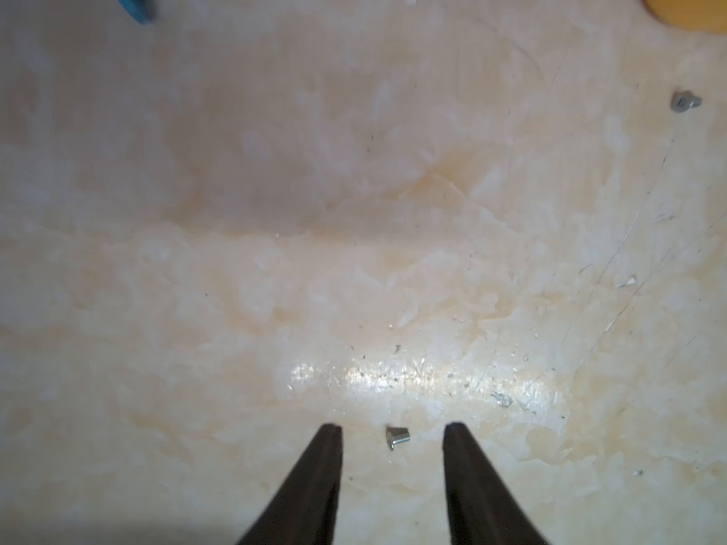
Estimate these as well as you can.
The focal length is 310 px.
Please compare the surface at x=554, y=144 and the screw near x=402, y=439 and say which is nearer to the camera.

The surface at x=554, y=144.

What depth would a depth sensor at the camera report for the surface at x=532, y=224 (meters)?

Around 0.194 meters.

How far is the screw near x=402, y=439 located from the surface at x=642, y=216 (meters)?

Around 0.218 meters.

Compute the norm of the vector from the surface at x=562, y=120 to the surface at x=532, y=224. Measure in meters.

Around 0.064 meters.

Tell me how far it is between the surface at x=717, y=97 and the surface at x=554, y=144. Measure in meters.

Around 0.112 meters.

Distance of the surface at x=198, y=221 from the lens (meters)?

Around 0.200 meters.

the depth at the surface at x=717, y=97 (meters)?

Around 0.178 meters.

